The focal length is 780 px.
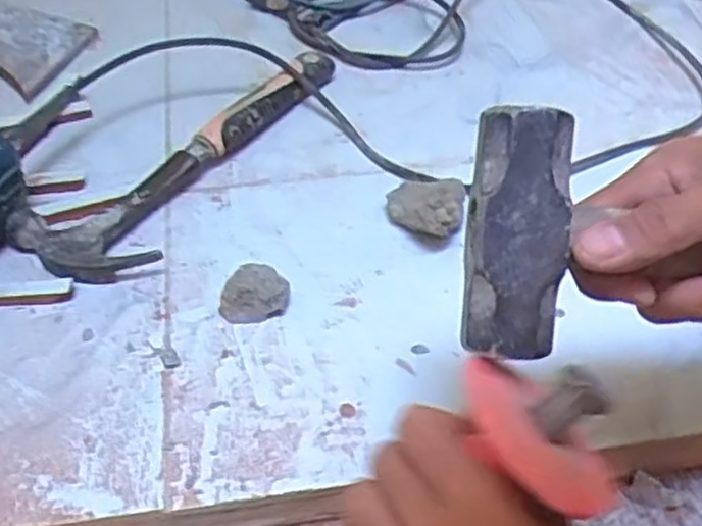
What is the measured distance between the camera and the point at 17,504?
41.3cm

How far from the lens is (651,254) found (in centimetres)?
30.3

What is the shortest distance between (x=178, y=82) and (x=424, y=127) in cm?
20.4

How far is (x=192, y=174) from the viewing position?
0.57 metres

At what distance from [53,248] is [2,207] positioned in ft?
0.15

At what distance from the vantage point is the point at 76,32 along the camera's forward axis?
0.69 metres

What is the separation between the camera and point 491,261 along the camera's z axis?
1.014ft

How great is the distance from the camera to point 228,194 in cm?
57.4

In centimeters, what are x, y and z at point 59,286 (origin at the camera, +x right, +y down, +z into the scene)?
(-18.7, 1.5, 50.1)

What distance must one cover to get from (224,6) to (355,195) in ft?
0.94

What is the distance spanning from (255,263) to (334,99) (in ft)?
0.63

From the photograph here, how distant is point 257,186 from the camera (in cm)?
58.1

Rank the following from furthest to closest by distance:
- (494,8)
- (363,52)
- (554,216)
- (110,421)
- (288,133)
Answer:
(494,8)
(363,52)
(288,133)
(110,421)
(554,216)

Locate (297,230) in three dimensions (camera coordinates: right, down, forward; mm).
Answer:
(-38, -23, 550)

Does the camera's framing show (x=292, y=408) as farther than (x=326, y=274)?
No

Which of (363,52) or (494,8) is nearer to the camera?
(363,52)

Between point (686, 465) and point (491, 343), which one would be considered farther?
point (686, 465)

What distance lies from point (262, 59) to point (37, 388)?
0.32m

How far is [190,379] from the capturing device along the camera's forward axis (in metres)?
0.47

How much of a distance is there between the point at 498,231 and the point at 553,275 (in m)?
0.03

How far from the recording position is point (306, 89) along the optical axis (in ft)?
2.11

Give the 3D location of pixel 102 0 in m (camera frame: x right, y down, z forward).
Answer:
(-0.235, -0.248, 0.738)

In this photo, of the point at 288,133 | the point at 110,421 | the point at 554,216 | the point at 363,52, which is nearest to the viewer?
the point at 554,216
